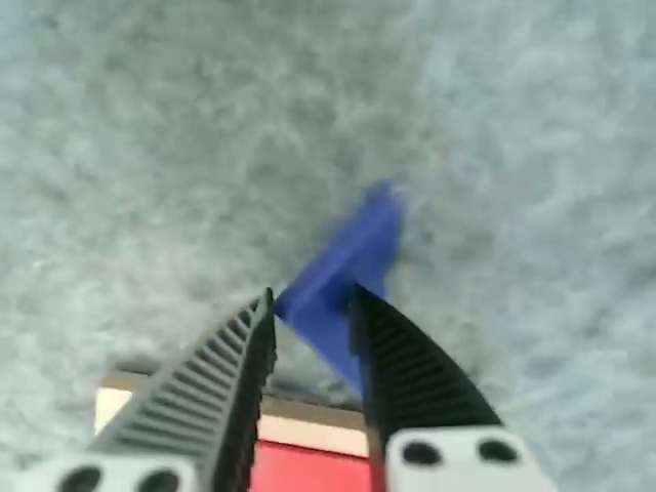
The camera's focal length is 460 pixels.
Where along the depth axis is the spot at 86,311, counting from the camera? Approximately 134 millimetres
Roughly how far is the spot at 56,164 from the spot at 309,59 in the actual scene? Approximately 71 millimetres
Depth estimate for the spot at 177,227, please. Approximately 126 millimetres
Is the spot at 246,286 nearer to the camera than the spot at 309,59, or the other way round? The spot at 309,59
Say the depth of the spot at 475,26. Approximately 103 millimetres
